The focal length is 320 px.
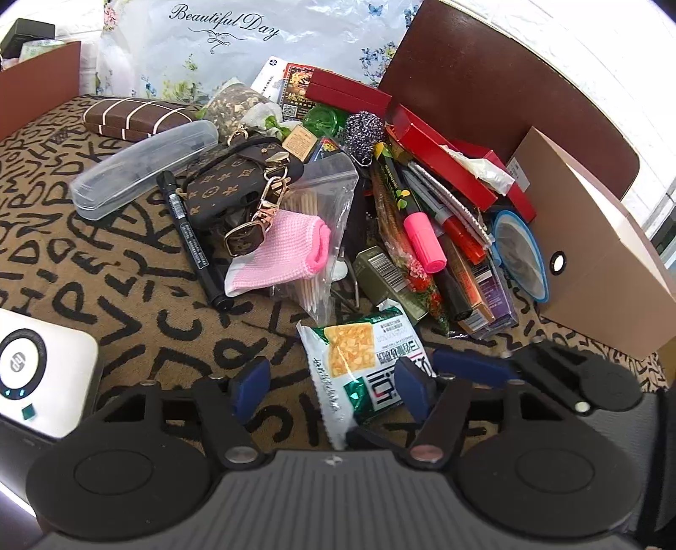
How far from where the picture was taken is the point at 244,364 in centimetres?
15.8

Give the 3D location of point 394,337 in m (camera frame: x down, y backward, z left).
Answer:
(0.028, -0.172, -0.034)

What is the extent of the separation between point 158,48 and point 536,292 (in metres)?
0.57

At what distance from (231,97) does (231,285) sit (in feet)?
0.74

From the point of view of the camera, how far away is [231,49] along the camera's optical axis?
0.32 metres

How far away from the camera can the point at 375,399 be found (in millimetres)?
149

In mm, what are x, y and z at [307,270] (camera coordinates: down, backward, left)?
(-7, -141, 11)

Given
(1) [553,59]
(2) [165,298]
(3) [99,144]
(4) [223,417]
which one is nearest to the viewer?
(4) [223,417]

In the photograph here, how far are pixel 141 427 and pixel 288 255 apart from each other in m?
0.11

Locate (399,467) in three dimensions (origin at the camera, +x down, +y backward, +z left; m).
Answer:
(0.037, -0.055, -0.014)

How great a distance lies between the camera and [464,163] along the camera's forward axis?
0.729 ft

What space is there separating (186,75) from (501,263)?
0.49 meters

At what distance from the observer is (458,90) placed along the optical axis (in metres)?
0.34

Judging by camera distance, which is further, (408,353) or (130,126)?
(130,126)

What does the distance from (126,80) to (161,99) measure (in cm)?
8.6

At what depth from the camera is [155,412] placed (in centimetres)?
7.3

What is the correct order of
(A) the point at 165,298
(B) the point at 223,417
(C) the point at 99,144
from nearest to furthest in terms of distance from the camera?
(B) the point at 223,417
(A) the point at 165,298
(C) the point at 99,144

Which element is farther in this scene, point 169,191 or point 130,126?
point 130,126

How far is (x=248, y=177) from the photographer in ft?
0.52

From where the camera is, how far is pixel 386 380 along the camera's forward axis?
155 millimetres

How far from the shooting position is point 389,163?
0.792 feet

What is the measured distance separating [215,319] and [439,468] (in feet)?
0.47

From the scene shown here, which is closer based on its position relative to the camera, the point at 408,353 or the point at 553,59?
the point at 408,353
